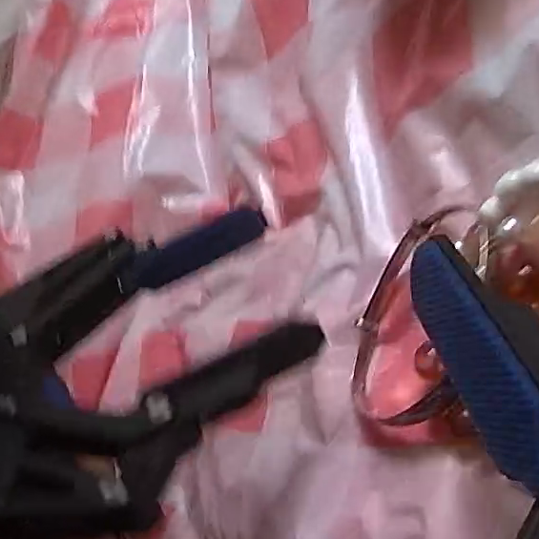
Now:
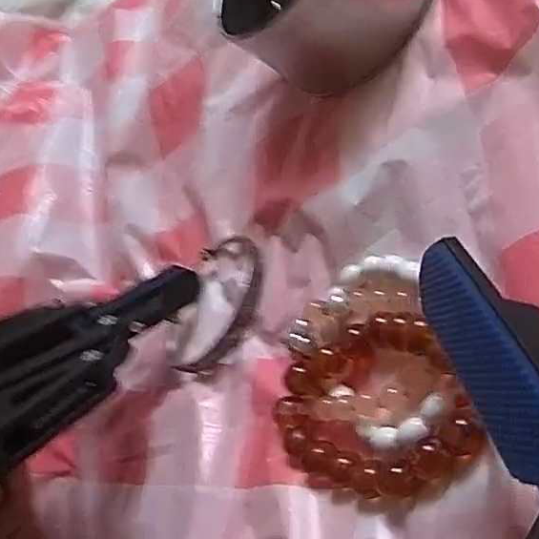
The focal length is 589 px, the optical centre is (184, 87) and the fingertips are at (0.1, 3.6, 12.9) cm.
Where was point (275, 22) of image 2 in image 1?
out of view
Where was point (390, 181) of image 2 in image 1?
[536, 68]
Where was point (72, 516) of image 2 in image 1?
[187, 460]
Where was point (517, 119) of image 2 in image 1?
out of view
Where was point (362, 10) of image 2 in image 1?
out of view
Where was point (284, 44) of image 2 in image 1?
out of view
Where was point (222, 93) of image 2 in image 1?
out of view
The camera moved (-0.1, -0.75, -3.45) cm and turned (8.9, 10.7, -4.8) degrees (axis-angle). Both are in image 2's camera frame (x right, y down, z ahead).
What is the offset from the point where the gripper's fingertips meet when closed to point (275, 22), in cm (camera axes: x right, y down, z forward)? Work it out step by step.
In image 1: out of view, so can't triangulate
Depth ~ 22.1 cm
Right of the camera = (x - centre x) * depth / focal length = (275 - 184) * 22.1 / 589 = 3.4 cm
Down from the camera = (y - centre y) * depth / focal length = (22 - 87) * 22.1 / 589 = -2.4 cm
From the fingertips = (right, down, depth) - fingertips = (3.4, -2.4, 22.1) - (0.1, 3.6, 12.9) = (3.3, -6.0, 9.2) cm
Is that point where the fingertips would close? no
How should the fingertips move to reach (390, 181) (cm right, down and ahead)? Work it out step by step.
In image 1: (536, 68)
Lens distortion: too large to triangulate
Depth ~ 18.6 cm
Right of the camera ~ 6.9 cm
Down from the camera ~ 3.1 cm
From the fingertips = (right, down, depth) - fingertips = (6.9, 3.1, 18.6) - (0.1, 3.6, 12.9) = (6.8, -0.5, 5.7) cm
Is that point where the fingertips would close? no
